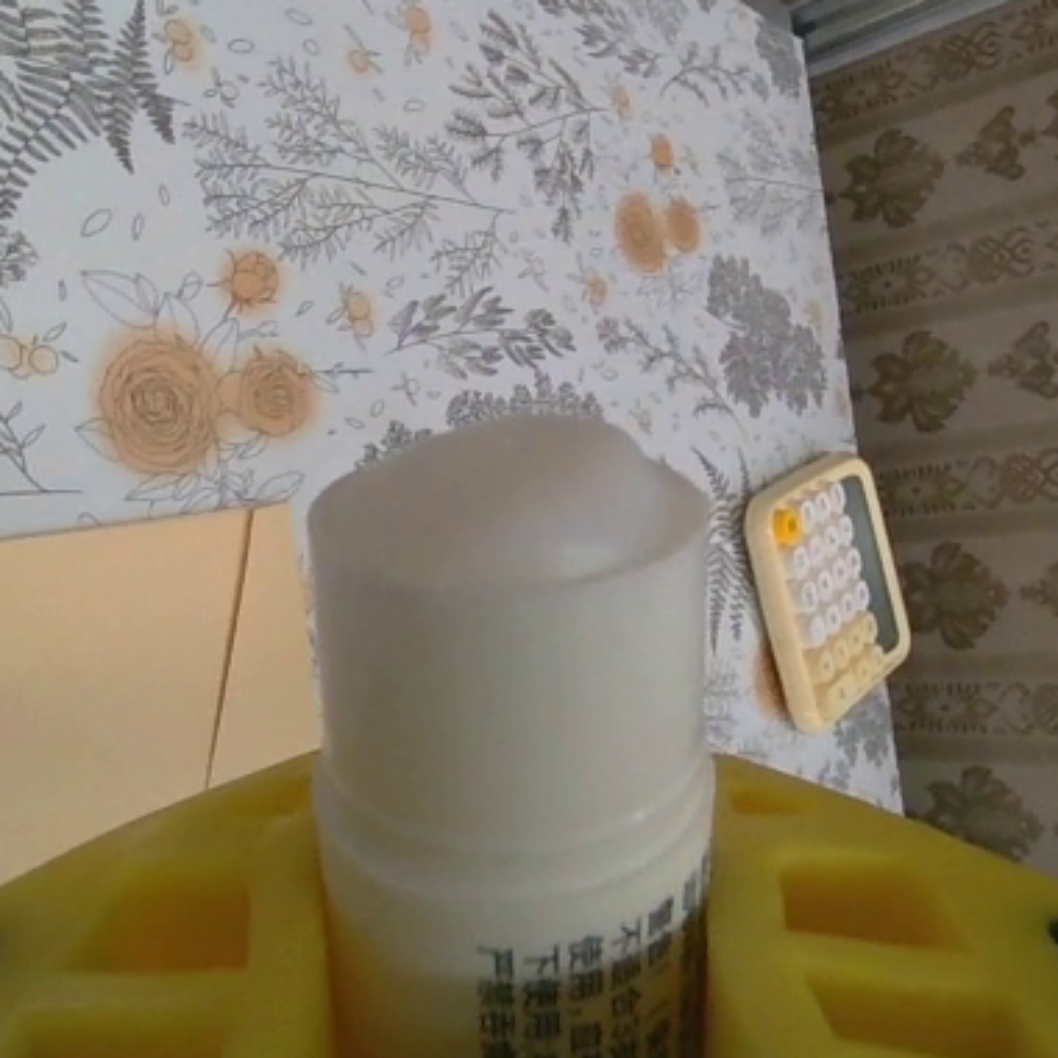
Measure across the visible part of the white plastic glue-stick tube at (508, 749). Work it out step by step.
Physical span ≈ 2.3 cm
Opposite edges: (323, 753), (704, 745)
Span in the image = √((704 - 323)² + (753 - 745)²) = 381 px
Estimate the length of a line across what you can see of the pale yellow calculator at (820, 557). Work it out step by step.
Physical span ≈ 12.8 cm
Opposite edges: (799, 470), (855, 703)
Span in the image = √((855 - 799)² + (703 - 470)²) = 240 px
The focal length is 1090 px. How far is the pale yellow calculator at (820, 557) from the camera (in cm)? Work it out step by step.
Distance = focal length · physical span / span in the image = 1090 · 12.8 / 240 = 58.1 cm
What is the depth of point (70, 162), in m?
0.320
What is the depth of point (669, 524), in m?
0.061
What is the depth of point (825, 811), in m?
0.078
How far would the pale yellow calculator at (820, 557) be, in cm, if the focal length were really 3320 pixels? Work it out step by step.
Distance = focal length · physical span / span in the image = 3320 · 12.8 / 240 = 177.1 cm
